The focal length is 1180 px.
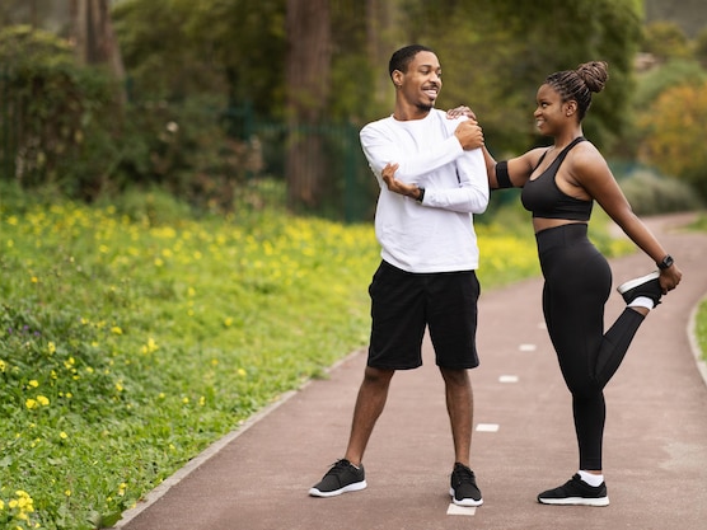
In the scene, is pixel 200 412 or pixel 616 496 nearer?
pixel 616 496

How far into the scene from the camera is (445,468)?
5.95 metres

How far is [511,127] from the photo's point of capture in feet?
88.5

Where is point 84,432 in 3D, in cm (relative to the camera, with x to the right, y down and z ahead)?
(-144, 90, 631)

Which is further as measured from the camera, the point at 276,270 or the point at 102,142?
the point at 102,142

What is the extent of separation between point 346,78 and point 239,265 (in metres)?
10.6

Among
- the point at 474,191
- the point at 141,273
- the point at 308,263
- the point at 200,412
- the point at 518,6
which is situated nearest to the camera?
the point at 474,191

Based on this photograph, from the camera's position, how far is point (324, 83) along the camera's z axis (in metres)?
22.4

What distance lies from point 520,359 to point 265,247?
5.71 m

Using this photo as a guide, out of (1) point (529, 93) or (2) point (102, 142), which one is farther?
(1) point (529, 93)

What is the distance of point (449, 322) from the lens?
17.2 feet

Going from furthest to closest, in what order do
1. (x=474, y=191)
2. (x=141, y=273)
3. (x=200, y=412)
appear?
(x=141, y=273), (x=200, y=412), (x=474, y=191)

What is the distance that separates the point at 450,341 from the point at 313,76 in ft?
57.6

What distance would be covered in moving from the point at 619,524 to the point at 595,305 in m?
0.92

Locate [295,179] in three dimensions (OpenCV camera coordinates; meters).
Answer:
(-1.07, -1.58, 21.81)

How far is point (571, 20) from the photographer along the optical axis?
28500mm

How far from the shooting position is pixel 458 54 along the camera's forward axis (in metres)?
27.0

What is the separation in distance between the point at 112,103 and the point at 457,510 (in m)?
13.9

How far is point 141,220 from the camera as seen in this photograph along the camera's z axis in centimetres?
1598

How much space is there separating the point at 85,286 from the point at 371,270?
5.80m

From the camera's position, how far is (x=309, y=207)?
72.0 ft

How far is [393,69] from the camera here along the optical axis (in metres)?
5.27

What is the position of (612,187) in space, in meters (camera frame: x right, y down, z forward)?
(1.11, -0.33, 5.04)
